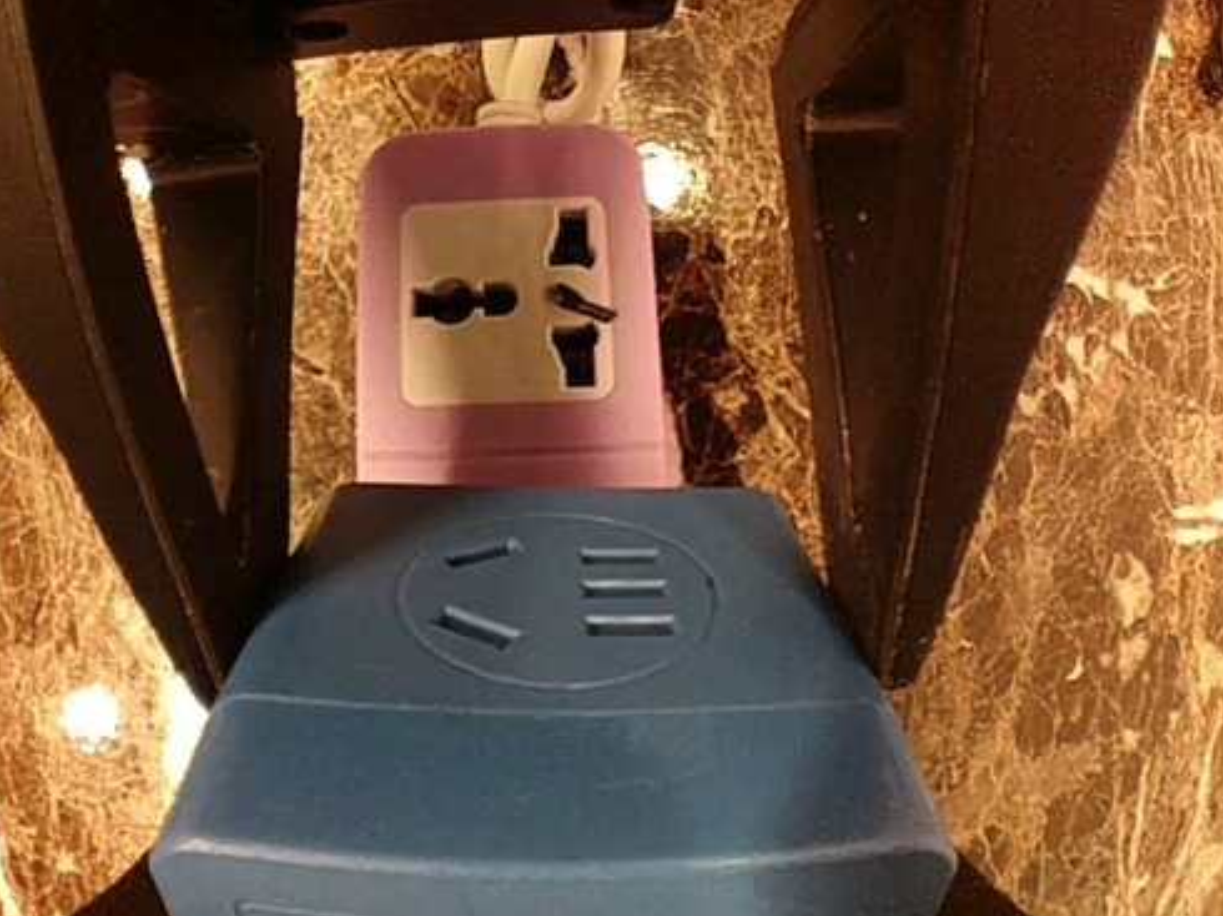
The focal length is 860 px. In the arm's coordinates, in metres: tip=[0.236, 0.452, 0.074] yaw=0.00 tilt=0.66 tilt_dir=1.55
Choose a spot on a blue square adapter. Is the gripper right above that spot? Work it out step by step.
Blue square adapter: pixel (520, 720)
Going straight down, the gripper lands at: (550, 703)
Offset right in the image ≈ -0.003 m
Offset up in the image ≈ 0.016 m
Image right, in the arm's axes = (cos(yaw), sin(yaw)) = (cos(0.00), sin(0.00)) = (1.000, 0.000)
Image up, in the arm's axes = (-sin(yaw), cos(yaw)) = (0.000, 1.000)
Move = offset right × image right + offset up × image up = -0.003 × (1.000, 0.000) + 0.016 × (0.000, 1.000) = (-0.003, 0.016) m
Target = tip + move = (0.236, 0.452) + (-0.003, 0.016) = (0.233, 0.468) m
Distance to move = √((-0.003)² + 0.016²) = 0.016 m
Lined up (within 0.02 m)? 0.016 < 0.02, so yes
